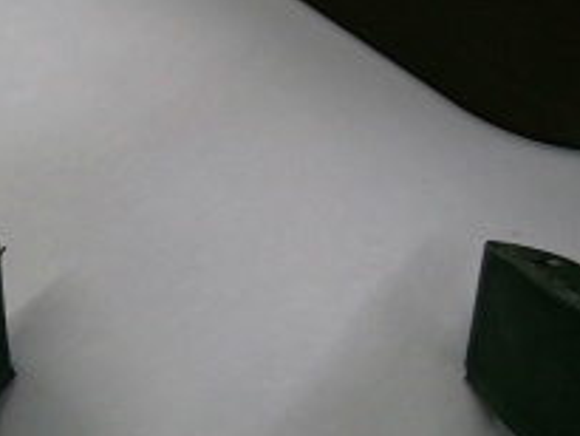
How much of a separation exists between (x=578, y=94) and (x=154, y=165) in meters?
0.080

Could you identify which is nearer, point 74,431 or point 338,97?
point 74,431

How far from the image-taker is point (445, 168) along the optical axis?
0.131 metres

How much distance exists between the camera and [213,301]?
0.108 metres

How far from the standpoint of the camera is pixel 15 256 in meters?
0.107

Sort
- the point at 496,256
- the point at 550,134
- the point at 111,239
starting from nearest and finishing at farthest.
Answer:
the point at 496,256
the point at 111,239
the point at 550,134

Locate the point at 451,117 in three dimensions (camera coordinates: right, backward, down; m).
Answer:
(0.033, -0.138, -0.021)

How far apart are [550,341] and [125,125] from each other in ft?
0.283

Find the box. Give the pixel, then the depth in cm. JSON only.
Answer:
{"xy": [547, 32], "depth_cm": 11.7}

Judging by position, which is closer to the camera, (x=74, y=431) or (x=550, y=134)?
(x=74, y=431)

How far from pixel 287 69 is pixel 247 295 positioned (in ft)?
0.181

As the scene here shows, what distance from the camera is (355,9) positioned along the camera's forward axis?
14.0 cm

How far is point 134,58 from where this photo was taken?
0.442 ft

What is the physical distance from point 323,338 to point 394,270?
0.063ft

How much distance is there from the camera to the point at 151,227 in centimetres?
11.4

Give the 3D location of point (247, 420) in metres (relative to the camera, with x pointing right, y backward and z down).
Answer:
(-0.007, -0.099, 0.033)

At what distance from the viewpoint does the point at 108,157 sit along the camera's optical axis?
12.1 centimetres

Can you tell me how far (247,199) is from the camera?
120 mm
